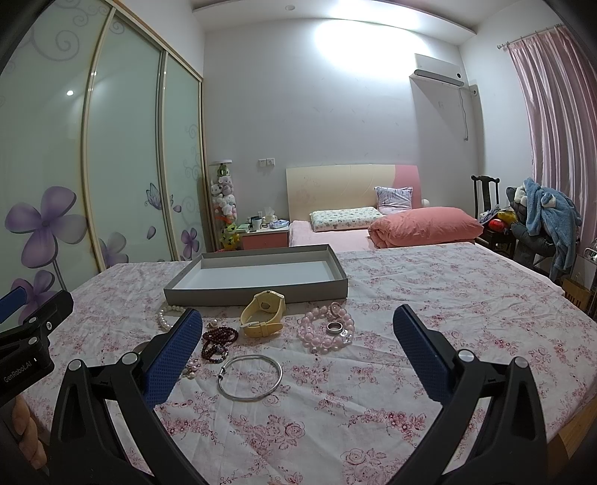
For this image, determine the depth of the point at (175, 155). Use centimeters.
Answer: About 163.3 cm.
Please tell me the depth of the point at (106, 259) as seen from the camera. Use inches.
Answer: About 34.9 in.
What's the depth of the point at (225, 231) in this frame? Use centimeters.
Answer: About 220.8 cm.
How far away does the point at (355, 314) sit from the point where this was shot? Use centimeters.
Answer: About 31.8 cm.
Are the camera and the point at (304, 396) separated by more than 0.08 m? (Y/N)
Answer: Y.
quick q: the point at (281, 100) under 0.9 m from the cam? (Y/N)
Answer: N.
